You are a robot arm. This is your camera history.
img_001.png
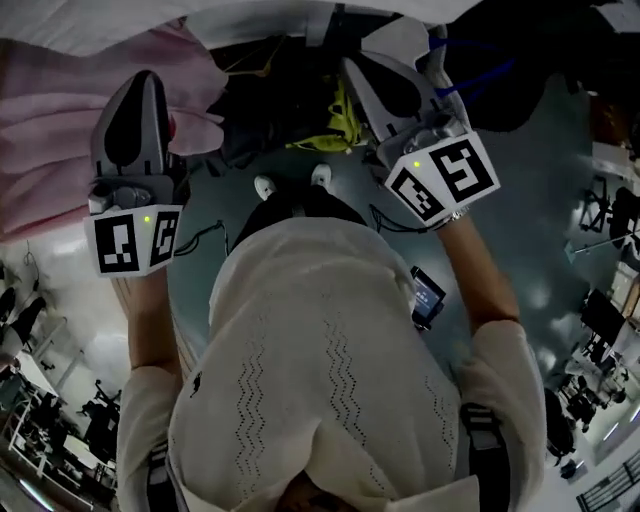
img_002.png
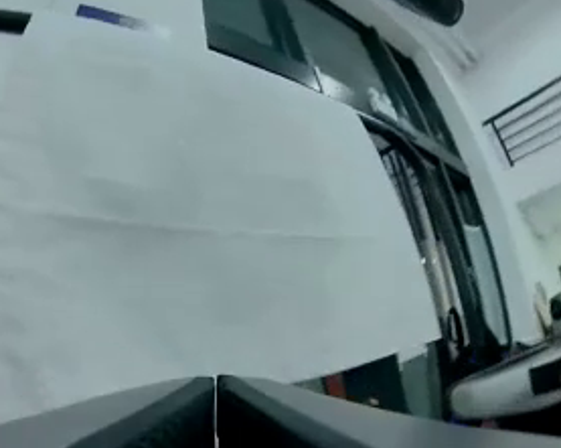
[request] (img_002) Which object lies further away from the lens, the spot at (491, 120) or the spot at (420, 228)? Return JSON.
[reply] {"value": "spot at (491, 120)"}
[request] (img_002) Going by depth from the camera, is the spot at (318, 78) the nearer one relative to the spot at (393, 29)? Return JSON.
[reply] {"value": true}
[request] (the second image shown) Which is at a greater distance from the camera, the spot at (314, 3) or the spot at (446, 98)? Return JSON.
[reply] {"value": "spot at (446, 98)"}
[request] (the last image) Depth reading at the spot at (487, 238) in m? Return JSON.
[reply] {"value_m": 3.43}
